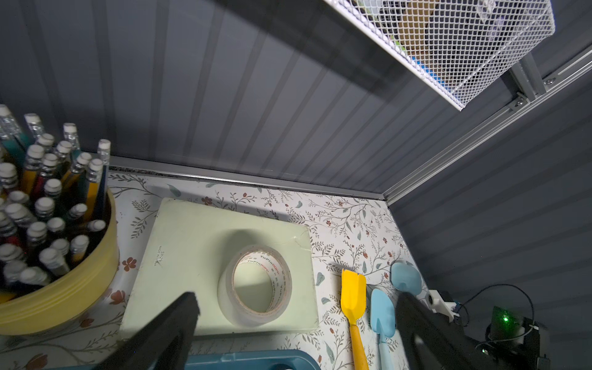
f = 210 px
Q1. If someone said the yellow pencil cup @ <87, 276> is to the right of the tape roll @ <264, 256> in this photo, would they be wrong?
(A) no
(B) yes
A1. B

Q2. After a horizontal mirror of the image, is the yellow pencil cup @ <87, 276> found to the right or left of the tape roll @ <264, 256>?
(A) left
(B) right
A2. B

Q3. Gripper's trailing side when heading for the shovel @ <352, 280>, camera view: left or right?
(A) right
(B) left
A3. B

